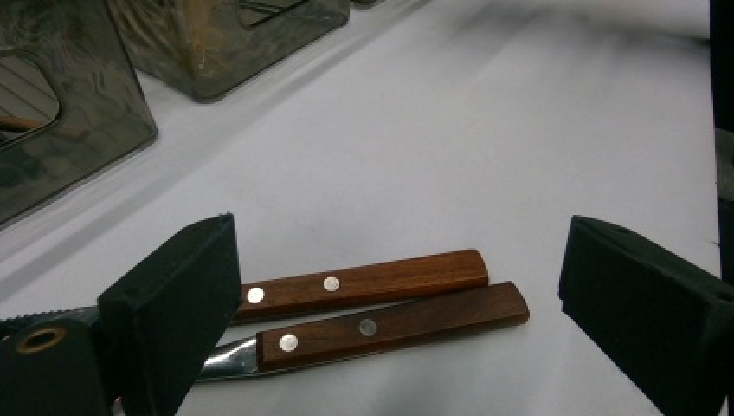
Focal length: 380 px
The amber handle at (411, 325) width in centimeters? Digits only.

1.4

Tell me the distance from the camera to the amber handle at (411, 325). Report lengths in centimeters. Digits only.

13.1

Longest side of the amber handle at (411, 325) — how long in centimeters? Digits only.

9.6

